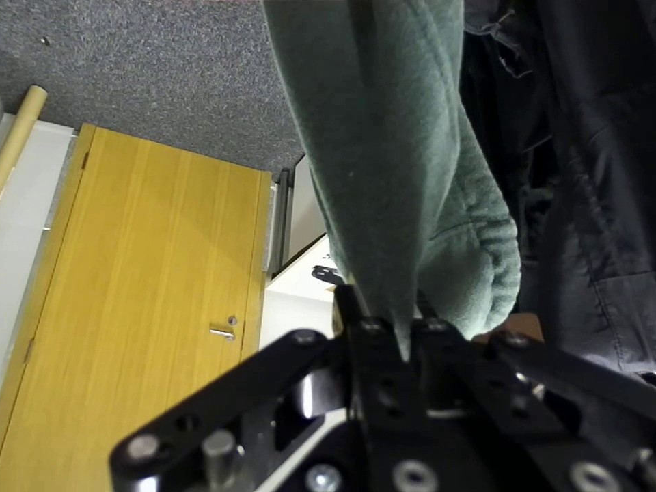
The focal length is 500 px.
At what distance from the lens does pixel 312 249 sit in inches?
70.50

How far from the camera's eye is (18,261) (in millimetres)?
2003

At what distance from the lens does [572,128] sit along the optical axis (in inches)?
14.22

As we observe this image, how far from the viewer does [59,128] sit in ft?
7.612

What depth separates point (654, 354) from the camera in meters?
0.309

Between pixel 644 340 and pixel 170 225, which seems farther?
pixel 170 225

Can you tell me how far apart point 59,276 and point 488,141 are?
1.947 metres

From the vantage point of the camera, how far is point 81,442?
1766mm

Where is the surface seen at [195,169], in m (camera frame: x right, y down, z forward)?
(-0.659, -0.377, 2.419)

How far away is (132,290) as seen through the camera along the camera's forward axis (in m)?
2.059

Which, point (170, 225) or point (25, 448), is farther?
point (170, 225)

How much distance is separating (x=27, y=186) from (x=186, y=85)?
0.856m

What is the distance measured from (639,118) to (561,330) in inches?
5.72

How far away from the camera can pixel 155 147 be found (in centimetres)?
239.7

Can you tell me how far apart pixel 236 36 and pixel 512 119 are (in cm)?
159.7

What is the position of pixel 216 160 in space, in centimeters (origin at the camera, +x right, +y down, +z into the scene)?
(-57.2, -44.1, 251.8)

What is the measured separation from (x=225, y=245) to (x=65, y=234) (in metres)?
0.690

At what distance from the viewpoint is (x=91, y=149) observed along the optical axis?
2.274 metres

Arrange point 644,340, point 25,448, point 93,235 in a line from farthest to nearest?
point 93,235 → point 25,448 → point 644,340

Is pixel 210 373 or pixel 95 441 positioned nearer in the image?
pixel 95 441

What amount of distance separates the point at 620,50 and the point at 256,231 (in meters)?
2.109

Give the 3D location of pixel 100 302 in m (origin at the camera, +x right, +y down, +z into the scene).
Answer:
(-0.940, 0.233, 1.993)

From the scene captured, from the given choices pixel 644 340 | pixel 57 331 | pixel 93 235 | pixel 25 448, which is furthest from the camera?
pixel 93 235
